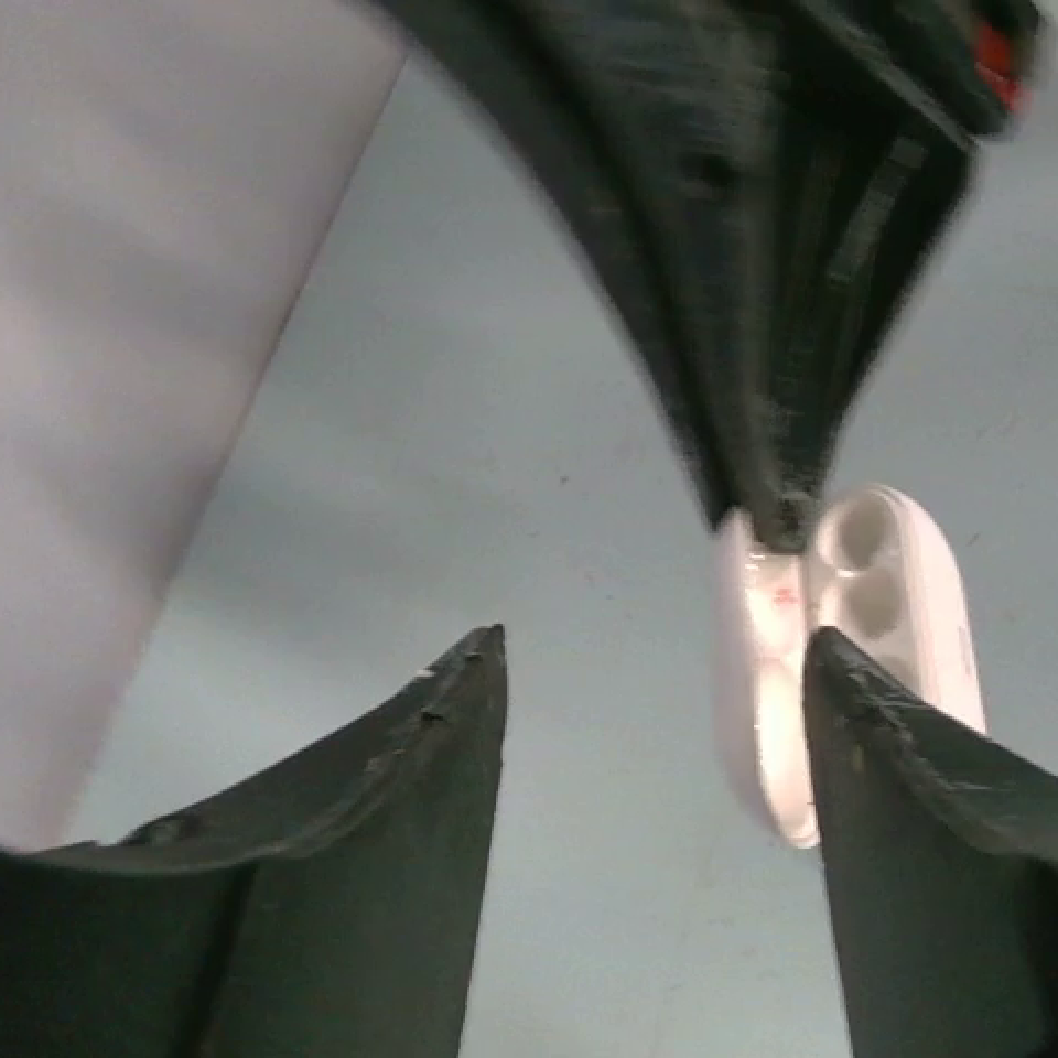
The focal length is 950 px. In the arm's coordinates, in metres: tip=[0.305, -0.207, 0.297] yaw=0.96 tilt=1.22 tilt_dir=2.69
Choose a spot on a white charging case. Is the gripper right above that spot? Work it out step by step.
White charging case: at (873, 583)
Going straight down, the gripper lands at: (708, 675)
Gap right in the image ≈ 0.030 m
Gap up in the image ≈ 0.017 m
Image right, in the arm's axes = (cos(yaw), sin(yaw)) = (cos(0.96), sin(0.96)) = (0.574, 0.819)
Image up, in the arm's axes = (-sin(yaw), cos(yaw)) = (-0.819, 0.574)
Move = gap right · image right + gap up · image up = 0.030 · (0.574, 0.819) + 0.017 · (-0.819, 0.574) = (0.003, 0.034) m
New position = tip + move = (0.305, -0.207) + (0.003, 0.034) = (0.308, -0.173) m
Length of the move = √(0.003² + 0.034²) = 0.034 m
Lined up (within 0.02 m)? 0.034 ≥ 0.02, so no
